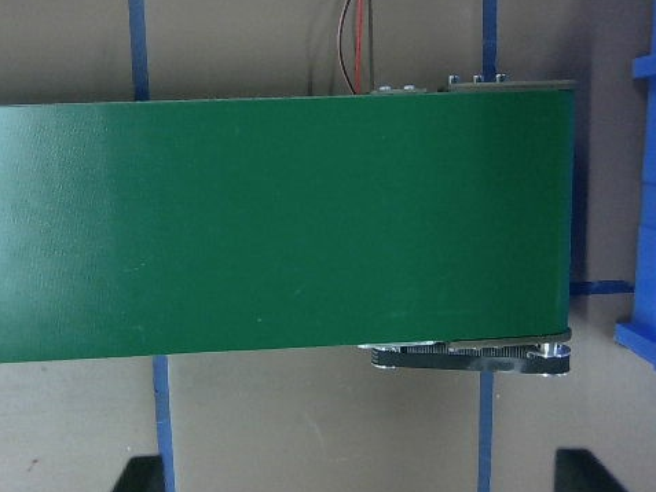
lens-to-surface at (494,57) distance - 44 cm
deeper of the surface at (19,282) and the surface at (242,88) - The surface at (242,88)
the surface at (596,29) depth from viewpoint - 45 cm
sensor-to-surface at (649,237) distance - 46 cm
the surface at (178,109) distance from lens - 36 cm
camera range to the surface at (490,224) - 39 cm
